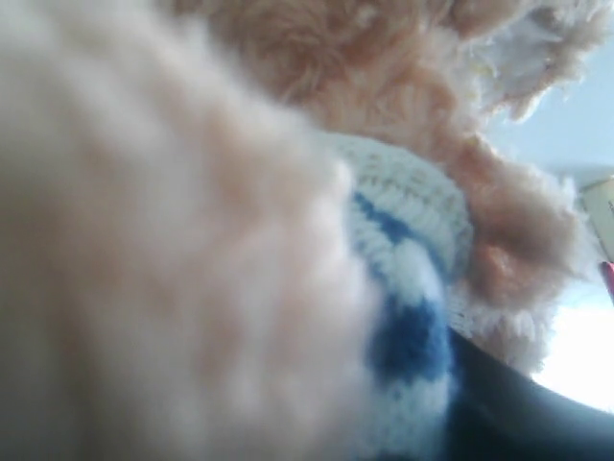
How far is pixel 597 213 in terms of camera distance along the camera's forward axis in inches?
49.95

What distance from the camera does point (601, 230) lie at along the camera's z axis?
1255mm
